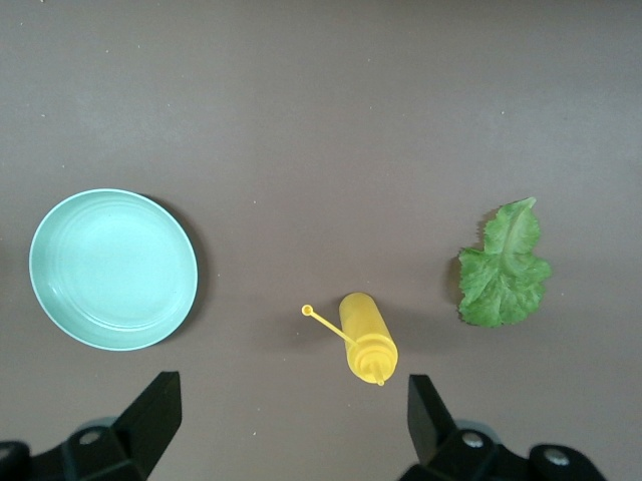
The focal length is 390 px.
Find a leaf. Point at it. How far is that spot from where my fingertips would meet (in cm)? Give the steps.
Where the fingertips would meet: pixel (297, 383), depth ≈ 16.4 cm
Leaf: pixel (503, 276), depth ≈ 47.9 cm
Forward = object depth - fingertip depth = 47.9 - 16.4 = 31.5 cm
Right of the fingertips ≈ 23.3 cm
Down from the fingertips ≈ -1.8 cm
Straight-line distance = √(forward² + right² + down²) = √(31.5² + 23.3² + (-1.8)²) = 39.2 cm
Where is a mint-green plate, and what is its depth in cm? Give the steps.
Pixel: (112, 260)
Edge pixels: (30, 270), (197, 270)
Span in pixels = 197 - 30 = 167 px
Actual span ≈ 19.8 cm
Depth = focal length · actual span / span in pixels = 390 · 19.8 / 167 = 46.2 cm
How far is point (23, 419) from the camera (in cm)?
51.6
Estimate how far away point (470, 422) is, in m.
0.527
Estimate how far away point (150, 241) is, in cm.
47.3
